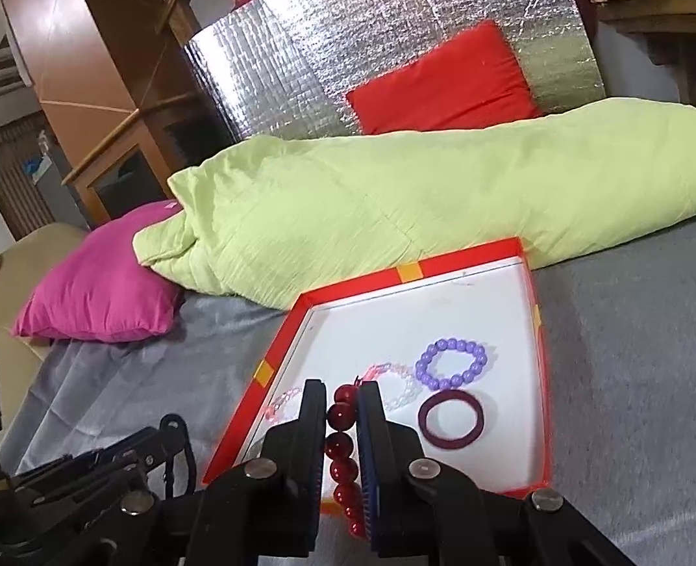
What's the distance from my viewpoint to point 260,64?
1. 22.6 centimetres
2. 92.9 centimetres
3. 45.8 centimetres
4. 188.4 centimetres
2.
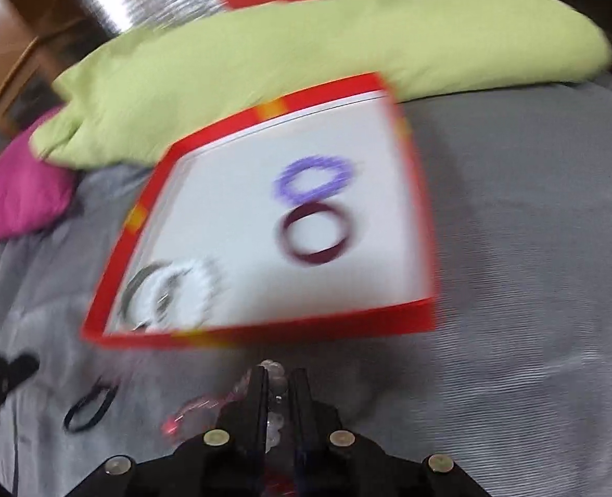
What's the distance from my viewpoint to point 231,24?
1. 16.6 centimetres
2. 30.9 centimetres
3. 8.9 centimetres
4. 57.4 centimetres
2.
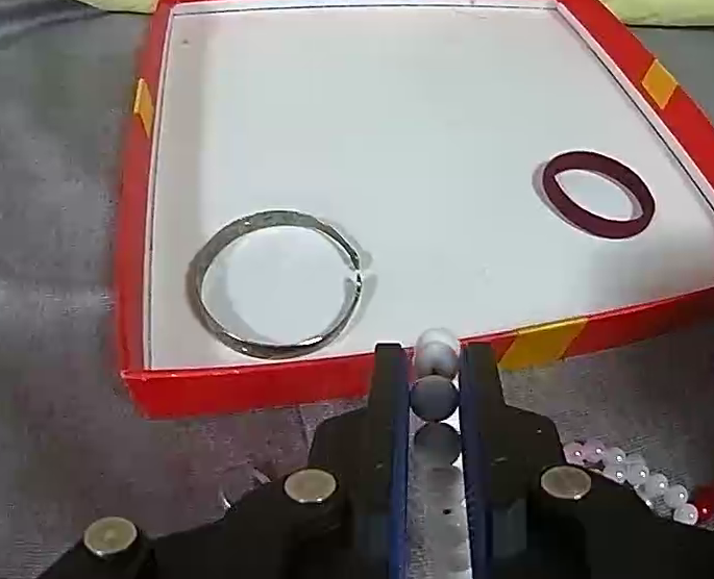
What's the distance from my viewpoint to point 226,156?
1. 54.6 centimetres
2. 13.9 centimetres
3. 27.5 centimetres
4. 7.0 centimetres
3.
